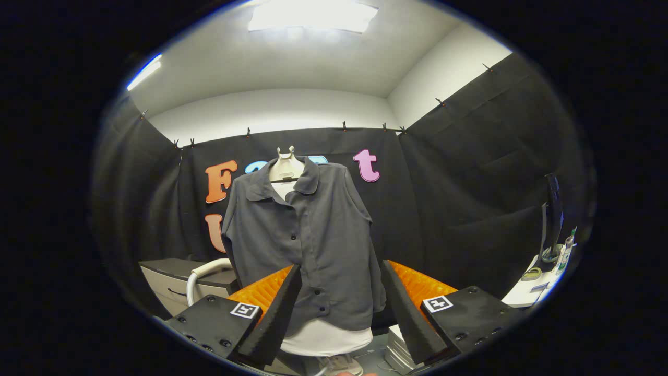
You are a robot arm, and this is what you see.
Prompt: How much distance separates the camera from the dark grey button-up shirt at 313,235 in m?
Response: 0.50

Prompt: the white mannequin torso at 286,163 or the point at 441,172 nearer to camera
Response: white mannequin torso at 286,163

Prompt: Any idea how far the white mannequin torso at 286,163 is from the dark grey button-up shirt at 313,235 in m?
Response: 0.31

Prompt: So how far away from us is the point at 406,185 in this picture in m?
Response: 1.32

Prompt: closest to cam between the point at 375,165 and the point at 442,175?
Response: point at 442,175

